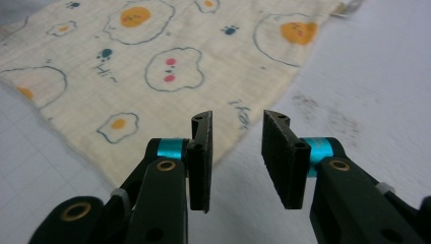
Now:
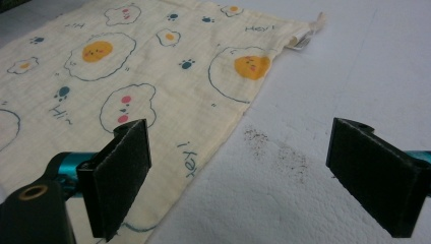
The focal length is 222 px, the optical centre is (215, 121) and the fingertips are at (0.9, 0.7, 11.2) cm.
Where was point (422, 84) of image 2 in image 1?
out of view
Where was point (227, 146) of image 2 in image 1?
[276, 109]
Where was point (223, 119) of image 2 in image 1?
[273, 80]
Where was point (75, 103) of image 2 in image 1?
[119, 63]
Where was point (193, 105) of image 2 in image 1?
[241, 67]
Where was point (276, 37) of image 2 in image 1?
[321, 3]
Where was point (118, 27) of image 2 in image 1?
out of view
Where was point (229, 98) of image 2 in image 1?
[278, 61]
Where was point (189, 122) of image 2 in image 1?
[239, 83]
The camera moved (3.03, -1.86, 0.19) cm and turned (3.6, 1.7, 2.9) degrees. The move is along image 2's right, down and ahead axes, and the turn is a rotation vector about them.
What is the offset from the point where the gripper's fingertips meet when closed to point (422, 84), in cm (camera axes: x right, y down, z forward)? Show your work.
Match in image 1: out of view, so can't triangulate
Estimated depth ≈ 18.2 cm
Right of the camera ≈ 17.2 cm
Down from the camera ≈ -3.0 cm
Offset = (right, down, depth) − fingertips = (17.2, -3.0, 18.2) − (0.9, 0.7, 11.2) = (16.3, -3.7, 7.0) cm
Would closing now pinch that exact spot? no
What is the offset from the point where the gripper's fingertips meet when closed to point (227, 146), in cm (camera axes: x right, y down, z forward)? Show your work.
Match in image 1: (276, 109)
Lens distortion: small
Without the rotation = (276, 109) rotated by (-3.6, -1.7, -2.9) degrees = (269, 120)
Disparity in x = 269 − 227 = 42 px
Pixels from centre = 269 − 215 = 54 px
Depth = (focal length × move right − pixels from centre × move ahead) / disparity = (222 × 3.03 − 54 × 0.19) / 42 = (672.66 − 10.26) / 42 = 662.4 / 42 = 15.8 cm
Right of the camera = (x − centre x) × depth / focal length = (227 − 215) × 15.8 / 222 = 0.9 cm
Down from the camera = (y − centre y) × depth / focal length = (146 − 121) × 15.8 / 222 = 1.8 cm
Offset = (right, down, depth) − fingertips = (0.9, 1.8, 15.8) − (0.9, 0.7, 11.2) = (0.0, 1.1, 4.6) cm
Would closing now pinch that exact spot? no
